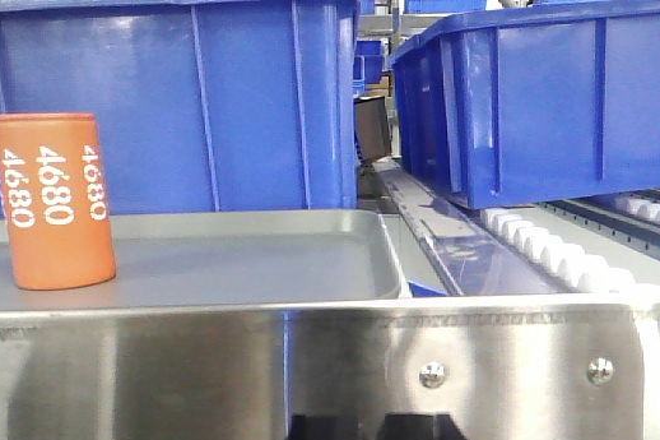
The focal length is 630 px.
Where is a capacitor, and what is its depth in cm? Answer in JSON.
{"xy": [60, 198], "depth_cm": 29.9}
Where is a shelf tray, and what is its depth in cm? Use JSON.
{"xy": [249, 254], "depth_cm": 38.6}
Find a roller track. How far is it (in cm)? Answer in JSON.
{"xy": [568, 249], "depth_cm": 41.2}
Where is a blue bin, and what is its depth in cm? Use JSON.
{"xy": [594, 91], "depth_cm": 59.8}
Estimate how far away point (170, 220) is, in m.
0.450
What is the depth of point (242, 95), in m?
0.442
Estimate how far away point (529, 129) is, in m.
0.602
